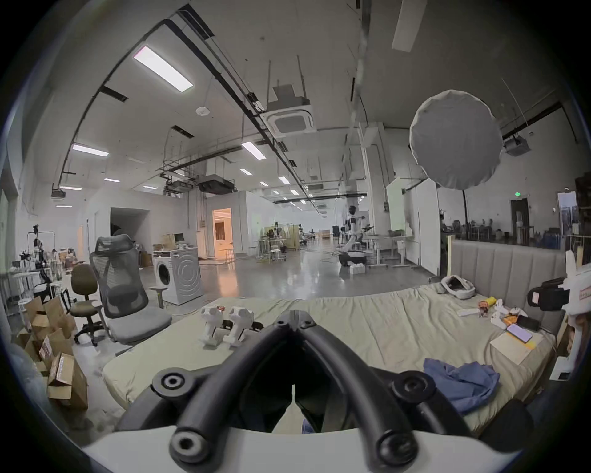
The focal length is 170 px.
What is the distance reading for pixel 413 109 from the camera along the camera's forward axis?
13.618 ft

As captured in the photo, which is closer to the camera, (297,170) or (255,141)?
(255,141)

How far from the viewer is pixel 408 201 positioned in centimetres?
369.8

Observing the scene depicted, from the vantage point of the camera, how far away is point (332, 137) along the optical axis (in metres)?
6.736

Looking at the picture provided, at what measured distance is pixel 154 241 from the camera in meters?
5.374

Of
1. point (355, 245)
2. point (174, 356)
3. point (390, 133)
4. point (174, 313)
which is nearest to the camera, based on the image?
point (174, 356)

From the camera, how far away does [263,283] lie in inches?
142.31

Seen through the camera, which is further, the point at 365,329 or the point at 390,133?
the point at 390,133

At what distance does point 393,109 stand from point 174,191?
367.44 inches

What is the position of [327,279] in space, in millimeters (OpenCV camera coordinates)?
(664, 873, 3566)

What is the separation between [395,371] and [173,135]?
8227mm

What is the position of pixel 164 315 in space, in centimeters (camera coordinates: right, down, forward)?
(-99.5, 59.3, 100.2)

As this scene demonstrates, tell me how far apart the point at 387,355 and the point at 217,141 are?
8002 millimetres

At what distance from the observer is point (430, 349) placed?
1.522ft

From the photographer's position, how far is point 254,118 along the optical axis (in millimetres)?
3339

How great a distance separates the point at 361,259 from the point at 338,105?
5081 mm

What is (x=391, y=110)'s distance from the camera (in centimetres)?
454.1

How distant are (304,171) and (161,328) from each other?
846.1 cm

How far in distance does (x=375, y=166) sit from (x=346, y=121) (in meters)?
2.083

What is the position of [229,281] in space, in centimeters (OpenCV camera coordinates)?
(-151.3, 102.5, 377.9)

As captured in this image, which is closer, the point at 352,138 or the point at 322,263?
the point at 322,263

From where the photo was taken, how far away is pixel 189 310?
6.583 feet

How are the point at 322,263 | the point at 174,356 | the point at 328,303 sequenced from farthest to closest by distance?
the point at 322,263 > the point at 328,303 > the point at 174,356
